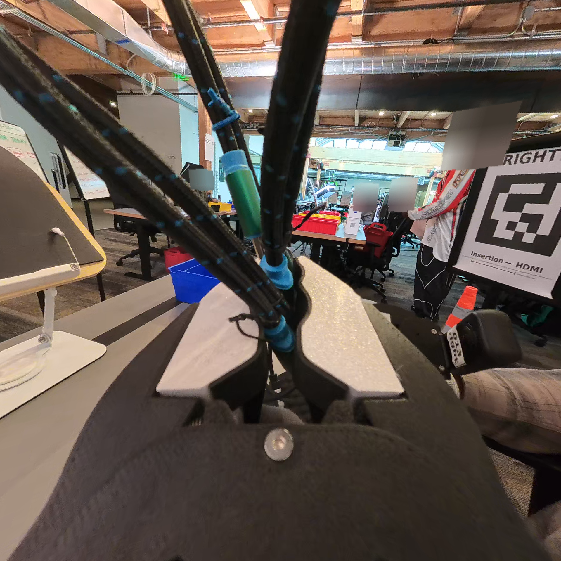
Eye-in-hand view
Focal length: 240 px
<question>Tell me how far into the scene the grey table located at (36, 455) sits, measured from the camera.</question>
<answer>29 centimetres</answer>
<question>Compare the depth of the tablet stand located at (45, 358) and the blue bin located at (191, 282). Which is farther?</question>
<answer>the blue bin</answer>
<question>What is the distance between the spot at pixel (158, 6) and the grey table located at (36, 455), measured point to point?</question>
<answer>475 centimetres</answer>
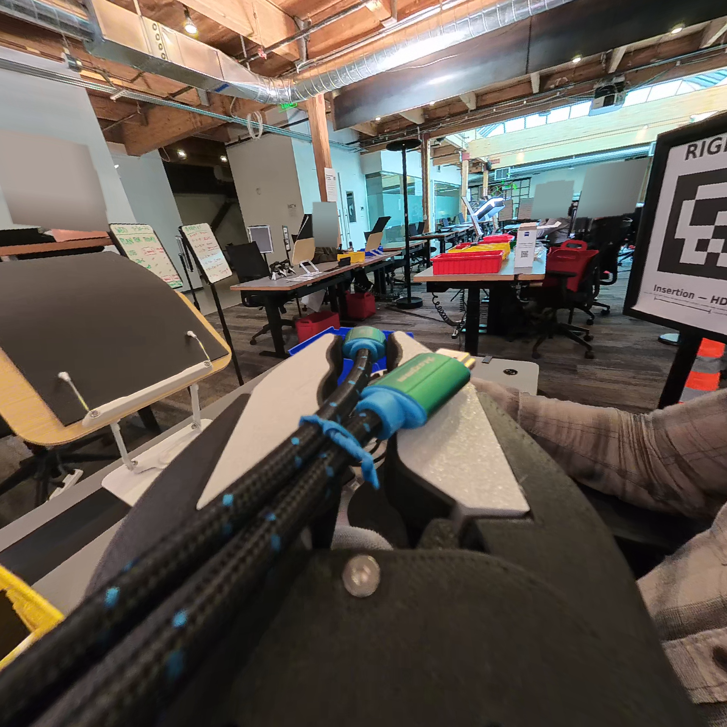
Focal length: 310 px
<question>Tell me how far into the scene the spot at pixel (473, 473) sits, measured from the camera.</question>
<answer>7 centimetres</answer>
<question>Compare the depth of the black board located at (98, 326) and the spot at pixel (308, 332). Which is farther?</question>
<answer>the spot at pixel (308, 332)</answer>
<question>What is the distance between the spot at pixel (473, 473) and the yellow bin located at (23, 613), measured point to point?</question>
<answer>54 centimetres</answer>
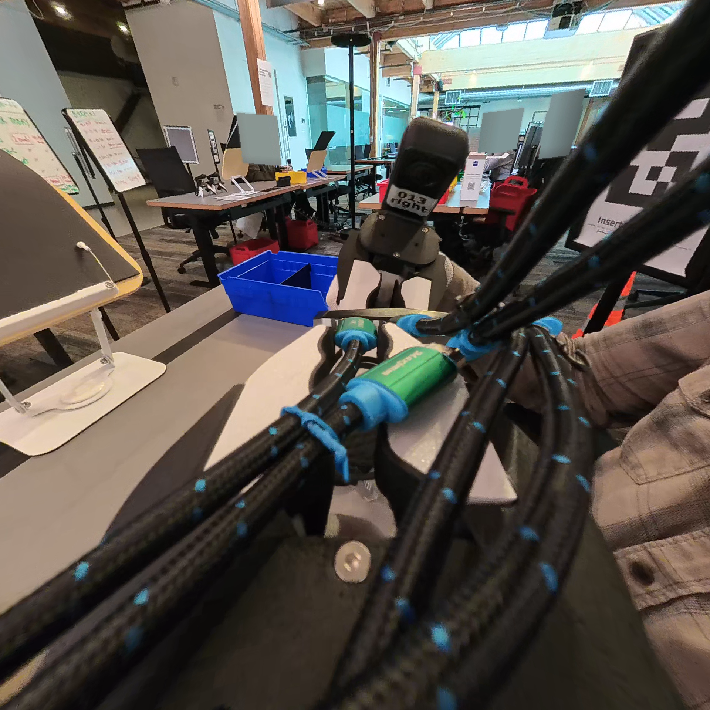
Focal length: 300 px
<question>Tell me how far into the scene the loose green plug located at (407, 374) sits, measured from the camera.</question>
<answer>8 centimetres</answer>
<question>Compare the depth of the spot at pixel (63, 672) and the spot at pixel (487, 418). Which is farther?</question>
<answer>the spot at pixel (487, 418)</answer>
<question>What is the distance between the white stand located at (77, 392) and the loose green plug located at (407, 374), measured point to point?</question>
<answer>67 centimetres</answer>
